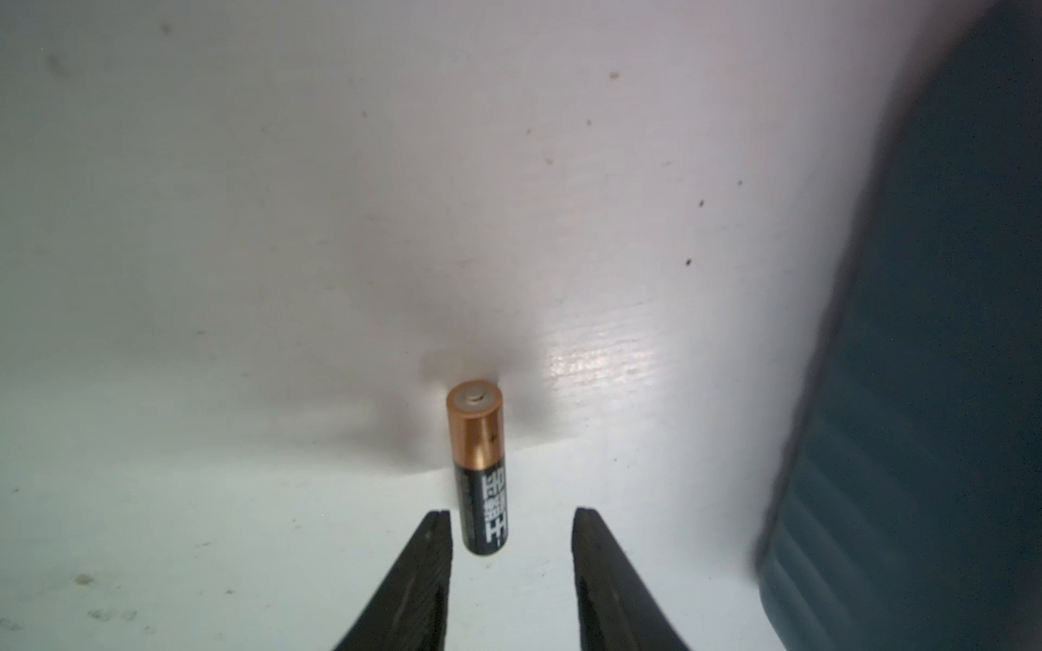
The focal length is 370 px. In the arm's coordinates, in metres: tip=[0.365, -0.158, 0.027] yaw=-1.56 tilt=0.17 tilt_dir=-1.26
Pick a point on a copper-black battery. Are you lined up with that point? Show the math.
Copper-black battery: at (479, 451)
Going straight down, the gripper lands at: (513, 503)
Error right in the picture ≈ -0.008 m
Error up in the picture ≈ 0.022 m
Picture right, in the arm's axes = (cos(yaw), sin(yaw)) = (cos(-1.56), sin(-1.56)) = (0.011, -1.000)
Picture up, in the arm's axes = (-sin(yaw), cos(yaw)) = (1.000, 0.011)
Move = error right × picture right + error up × picture up = -0.008 × (0.011, -1.000) + 0.022 × (1.000, 0.011) = (0.022, 0.008) m
Target = tip + move = (0.365, -0.158) + (0.022, 0.008) = (0.387, -0.150) m
Length of the move = √(0.022² + 0.008²) = 0.023 m
Lined up (within 0.02 m)? 0.023 ≥ 0.02, so no
